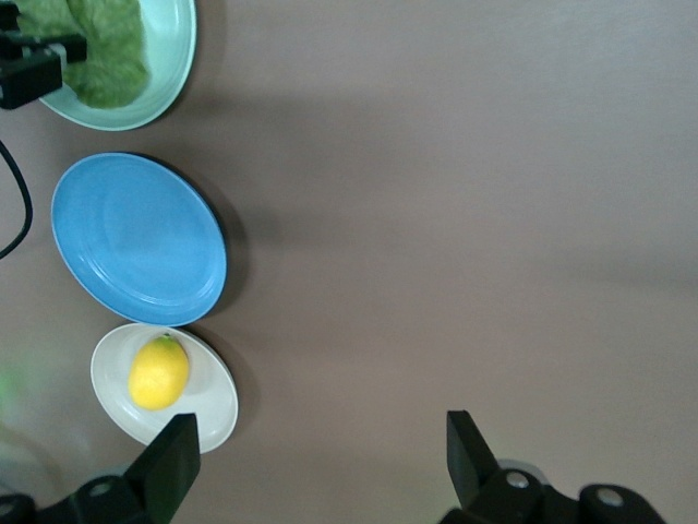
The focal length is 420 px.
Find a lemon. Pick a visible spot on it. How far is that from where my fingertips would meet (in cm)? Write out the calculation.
Where the fingertips would meet: at (323, 417), depth ≈ 16.4 cm
Lemon: at (160, 373), depth ≈ 48.2 cm
Ahead = object depth - fingertip depth = 48.2 - 16.4 = 31.8 cm
Right of the fingertips ≈ -20.8 cm
Down from the fingertips ≈ 6.7 cm
Total distance = √(ahead² + right² + down²) = √(31.8² + (-20.8)² + 6.7²) = 38.6 cm
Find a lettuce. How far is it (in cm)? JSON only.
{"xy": [104, 49], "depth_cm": 37.3}
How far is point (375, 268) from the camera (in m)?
0.427
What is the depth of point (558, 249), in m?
0.383
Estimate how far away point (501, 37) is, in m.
0.322
